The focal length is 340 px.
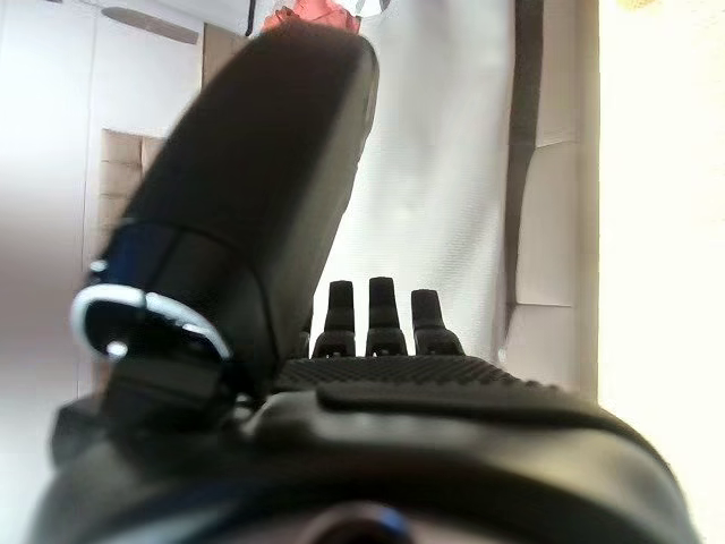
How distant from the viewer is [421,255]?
44.3 cm

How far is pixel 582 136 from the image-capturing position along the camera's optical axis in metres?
0.461

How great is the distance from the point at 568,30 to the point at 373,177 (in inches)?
13.19

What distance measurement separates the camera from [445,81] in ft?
1.489

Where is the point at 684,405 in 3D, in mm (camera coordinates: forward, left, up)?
(510, -530, -205)

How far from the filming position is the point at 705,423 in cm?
48.8

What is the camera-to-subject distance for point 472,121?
0.448 metres

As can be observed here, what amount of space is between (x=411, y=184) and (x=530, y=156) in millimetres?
172

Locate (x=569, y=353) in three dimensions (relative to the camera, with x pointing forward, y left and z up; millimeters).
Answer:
(445, -303, -108)

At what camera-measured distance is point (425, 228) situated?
445mm

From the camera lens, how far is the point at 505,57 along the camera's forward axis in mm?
454

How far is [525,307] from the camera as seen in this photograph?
1.516 ft

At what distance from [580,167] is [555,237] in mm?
100

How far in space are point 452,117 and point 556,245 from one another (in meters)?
0.221

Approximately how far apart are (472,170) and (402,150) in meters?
0.095

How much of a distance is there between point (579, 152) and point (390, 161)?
25.4 centimetres

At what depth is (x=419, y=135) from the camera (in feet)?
1.490

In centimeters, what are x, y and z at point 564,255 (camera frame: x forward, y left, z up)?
(45.9, -30.6, 1.9)
